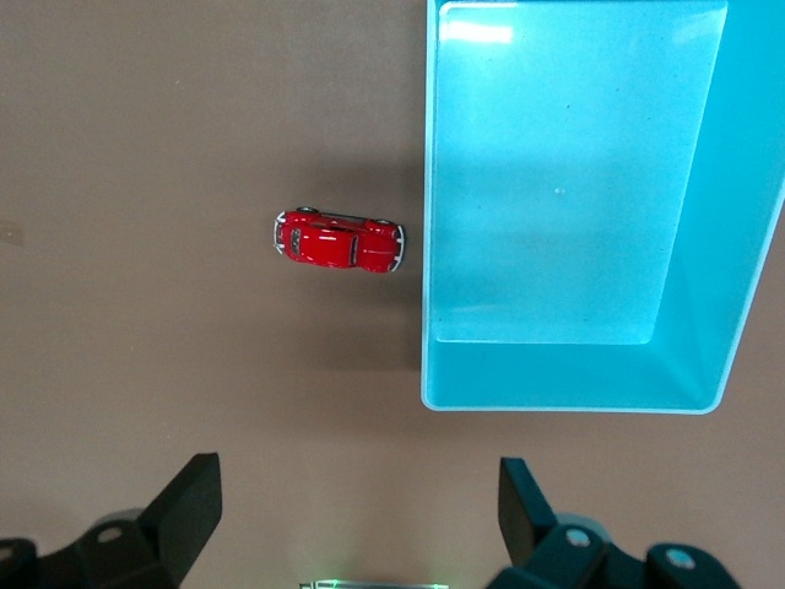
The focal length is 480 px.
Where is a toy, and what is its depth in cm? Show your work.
Position in the image: (331, 239)
Endpoints: (275, 229), (403, 251)
Size in pixels = √((403 - 275)² + (251 - 229)²) = 130 px
Actual size ≈ 11.2 cm
Depth = focal length · actual size / size in pixels = 480 · 11.2 / 130 = 41.4 cm
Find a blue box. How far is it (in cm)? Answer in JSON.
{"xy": [606, 135], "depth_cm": 39.6}
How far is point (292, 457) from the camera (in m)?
0.538
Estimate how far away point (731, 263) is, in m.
0.346
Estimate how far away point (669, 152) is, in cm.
39.9
